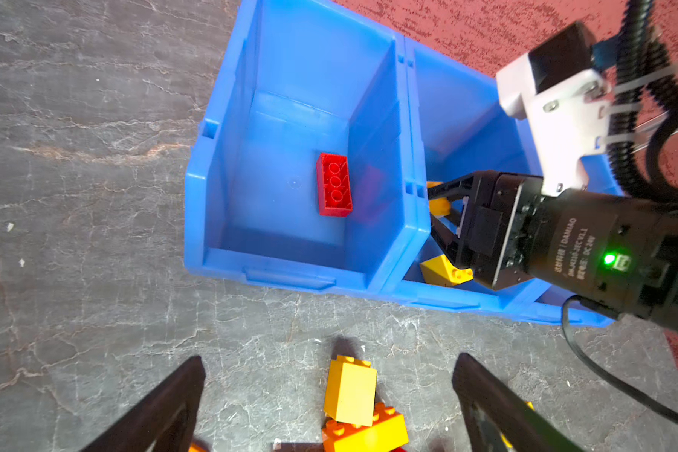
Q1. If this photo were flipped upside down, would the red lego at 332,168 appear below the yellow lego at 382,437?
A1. Yes.

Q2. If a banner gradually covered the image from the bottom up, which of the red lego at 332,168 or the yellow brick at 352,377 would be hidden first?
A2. The yellow brick.

